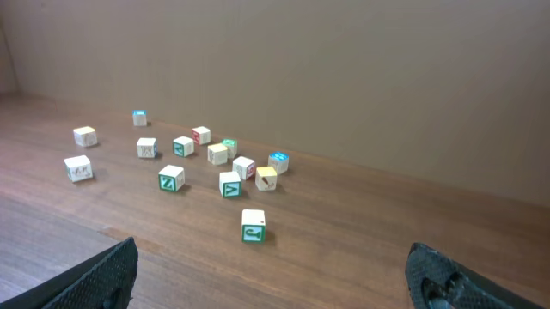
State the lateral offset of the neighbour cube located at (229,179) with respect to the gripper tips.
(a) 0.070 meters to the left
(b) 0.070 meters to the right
(a) 0.070 meters to the left
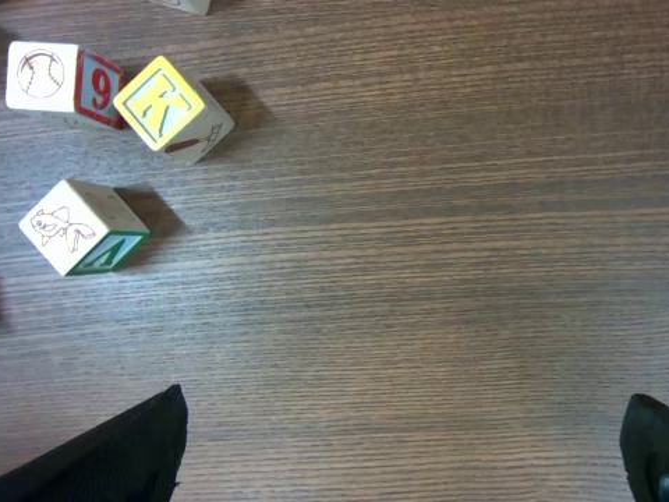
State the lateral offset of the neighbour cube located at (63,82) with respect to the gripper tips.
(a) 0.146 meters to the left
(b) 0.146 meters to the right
(a) 0.146 meters to the left
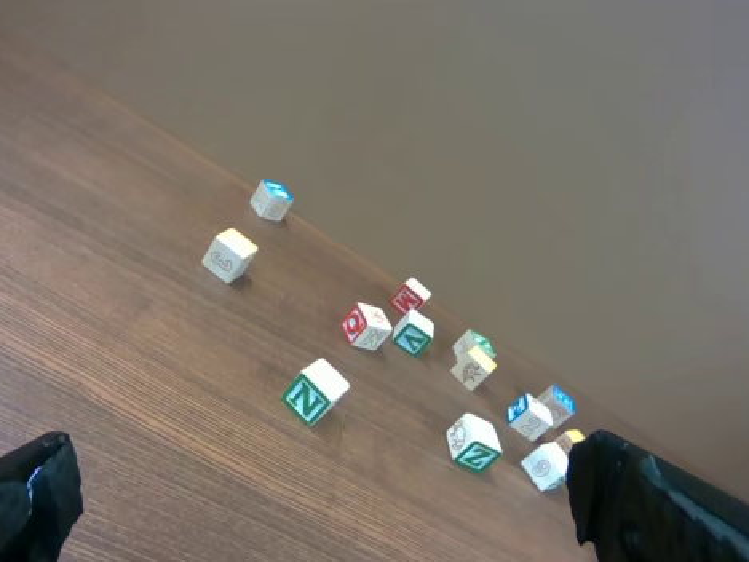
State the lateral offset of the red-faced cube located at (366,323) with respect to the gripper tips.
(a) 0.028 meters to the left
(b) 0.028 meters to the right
(b) 0.028 meters to the right
